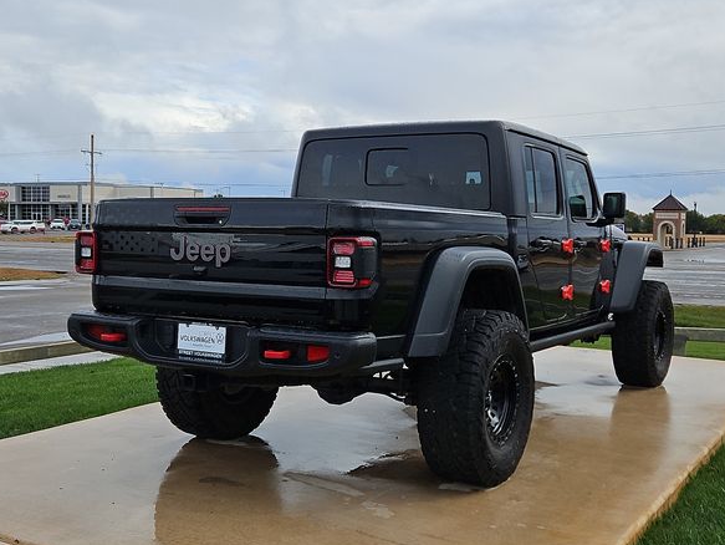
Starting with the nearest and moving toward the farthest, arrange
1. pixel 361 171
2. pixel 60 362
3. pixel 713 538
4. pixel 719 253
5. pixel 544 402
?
1. pixel 713 538
2. pixel 361 171
3. pixel 544 402
4. pixel 60 362
5. pixel 719 253

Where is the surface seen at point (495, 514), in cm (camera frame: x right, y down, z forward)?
(62, 112, 399)

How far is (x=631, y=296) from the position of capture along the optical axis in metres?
6.58

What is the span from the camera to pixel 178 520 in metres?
3.85

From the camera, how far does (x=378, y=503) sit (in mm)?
4143

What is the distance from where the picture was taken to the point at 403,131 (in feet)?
17.7

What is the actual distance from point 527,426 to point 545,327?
0.93 metres

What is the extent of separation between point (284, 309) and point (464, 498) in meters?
1.37

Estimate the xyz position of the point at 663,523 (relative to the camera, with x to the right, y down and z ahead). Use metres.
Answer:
(1.41, 1.17, 4.02)

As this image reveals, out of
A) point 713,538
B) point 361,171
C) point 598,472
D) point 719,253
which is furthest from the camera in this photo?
point 719,253

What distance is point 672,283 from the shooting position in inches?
1093

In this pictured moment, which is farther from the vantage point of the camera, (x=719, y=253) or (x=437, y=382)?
(x=719, y=253)

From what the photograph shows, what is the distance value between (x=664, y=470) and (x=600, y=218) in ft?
7.54

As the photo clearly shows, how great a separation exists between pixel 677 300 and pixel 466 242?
18.3m

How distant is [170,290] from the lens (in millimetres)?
4003

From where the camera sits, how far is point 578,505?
412cm

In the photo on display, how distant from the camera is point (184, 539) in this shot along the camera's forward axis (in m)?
3.63

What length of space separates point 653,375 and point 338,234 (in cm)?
429

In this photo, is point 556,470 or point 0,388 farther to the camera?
point 0,388

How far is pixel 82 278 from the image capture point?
26.4m

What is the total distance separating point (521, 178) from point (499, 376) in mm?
1271

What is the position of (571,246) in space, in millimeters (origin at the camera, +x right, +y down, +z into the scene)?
(1374, -168, 5655)
